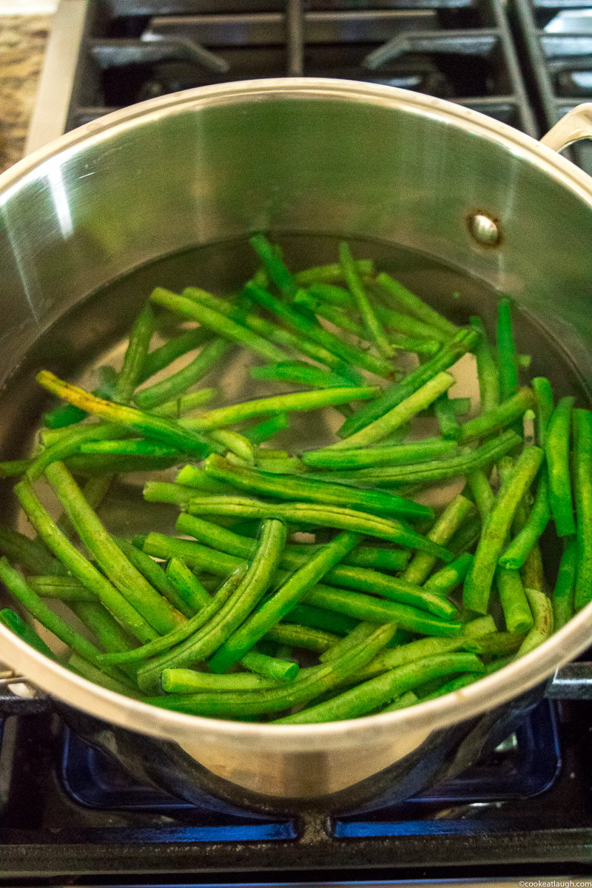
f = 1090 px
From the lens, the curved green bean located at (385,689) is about 39.6 centimeters away.
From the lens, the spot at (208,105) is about 48.8 centimeters away.
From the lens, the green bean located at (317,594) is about 42.8 centimeters away.
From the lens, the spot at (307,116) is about 50.6 centimeters away.
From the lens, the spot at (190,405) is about 50.5 centimeters away.
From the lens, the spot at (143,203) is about 53.3 centimeters away.
